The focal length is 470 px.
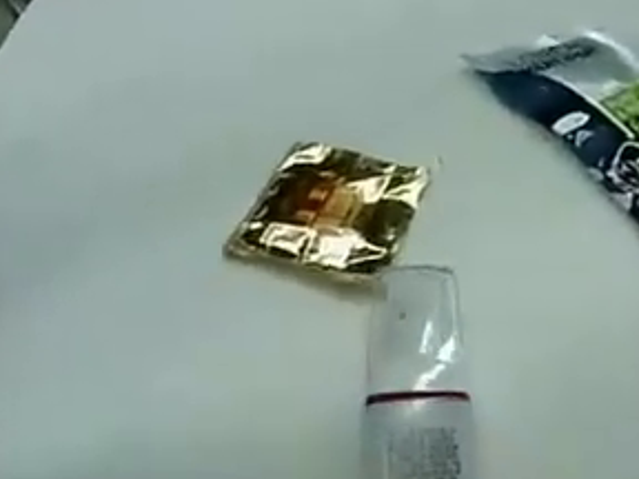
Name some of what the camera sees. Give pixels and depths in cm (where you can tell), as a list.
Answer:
- thin red band (420, 395)
- crinkled gold foil sachet (329, 209): 18.3 cm

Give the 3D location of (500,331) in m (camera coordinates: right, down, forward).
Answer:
(0.060, 0.030, 0.145)

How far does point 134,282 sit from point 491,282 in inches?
5.46

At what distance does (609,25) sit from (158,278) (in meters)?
0.324

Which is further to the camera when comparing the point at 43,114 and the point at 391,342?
the point at 43,114

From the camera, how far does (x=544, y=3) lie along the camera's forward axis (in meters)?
0.282

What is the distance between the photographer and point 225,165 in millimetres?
210

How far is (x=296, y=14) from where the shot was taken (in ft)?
0.959

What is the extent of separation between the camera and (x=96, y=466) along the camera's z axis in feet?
0.456

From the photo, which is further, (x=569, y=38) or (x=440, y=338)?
(x=569, y=38)

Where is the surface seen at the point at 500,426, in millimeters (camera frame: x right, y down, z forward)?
(54, 57, 127)

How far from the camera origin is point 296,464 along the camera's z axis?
13.1 centimetres

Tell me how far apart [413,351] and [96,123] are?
0.751 ft

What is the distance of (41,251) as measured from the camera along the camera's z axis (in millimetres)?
203

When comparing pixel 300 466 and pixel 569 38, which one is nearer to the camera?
pixel 300 466

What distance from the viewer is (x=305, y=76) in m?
0.244

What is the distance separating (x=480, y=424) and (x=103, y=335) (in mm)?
143

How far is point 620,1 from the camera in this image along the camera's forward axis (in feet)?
0.952
